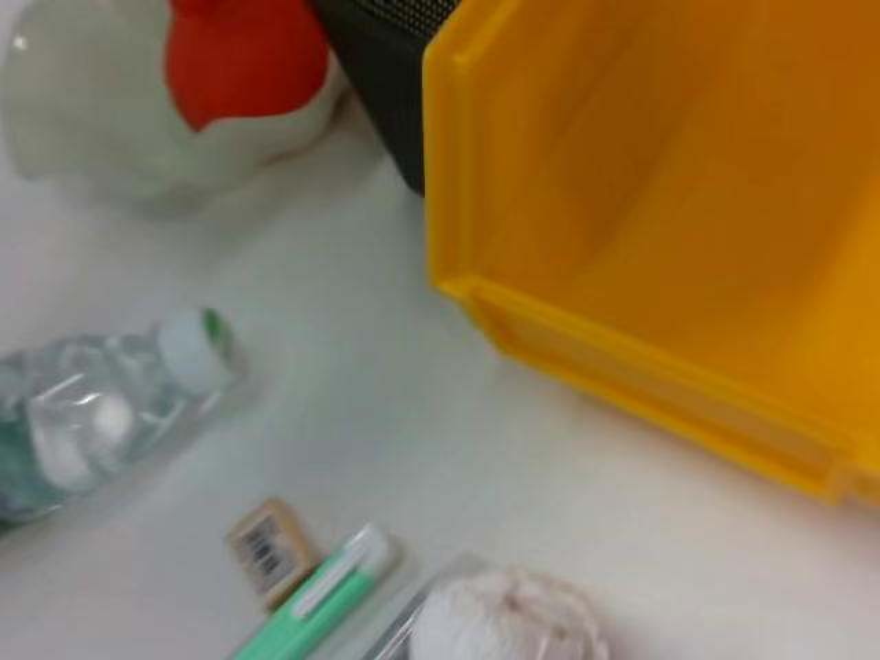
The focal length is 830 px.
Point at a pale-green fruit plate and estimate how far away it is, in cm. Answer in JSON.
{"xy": [83, 103], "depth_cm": 43.1}
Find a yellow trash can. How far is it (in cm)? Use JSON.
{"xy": [660, 206], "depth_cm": 31.2}
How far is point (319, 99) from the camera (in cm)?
38.4
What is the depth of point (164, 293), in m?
0.378
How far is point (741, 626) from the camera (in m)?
0.235
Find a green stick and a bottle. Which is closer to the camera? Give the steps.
Green stick: at (323, 605), depth ≈ 26.6 cm
Bottle: at (83, 414), depth ≈ 30.8 cm
Comparison: 26.6 < 30.8
Answer: green stick
